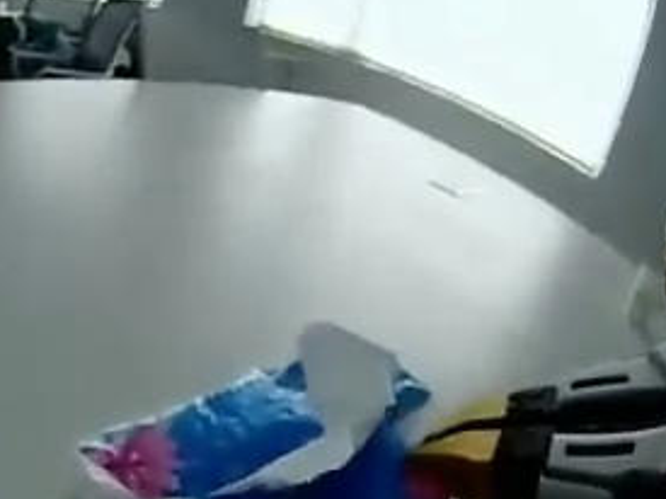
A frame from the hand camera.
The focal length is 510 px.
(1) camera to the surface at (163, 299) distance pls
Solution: 302 mm
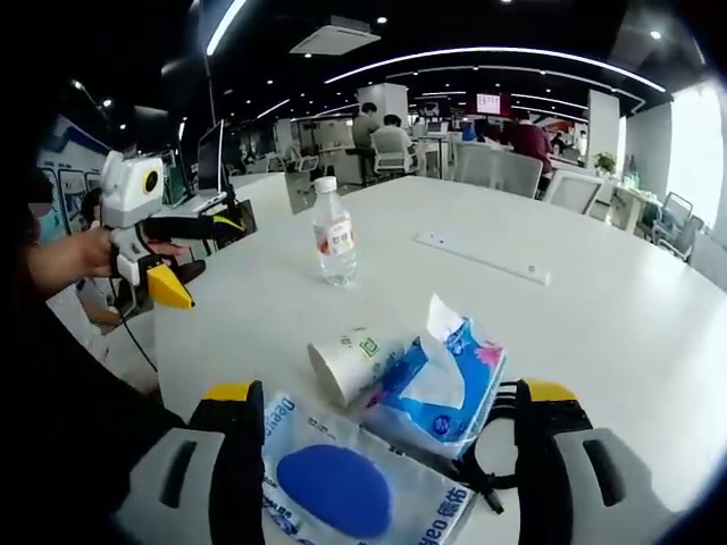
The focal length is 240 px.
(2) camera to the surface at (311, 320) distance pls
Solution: 342 mm
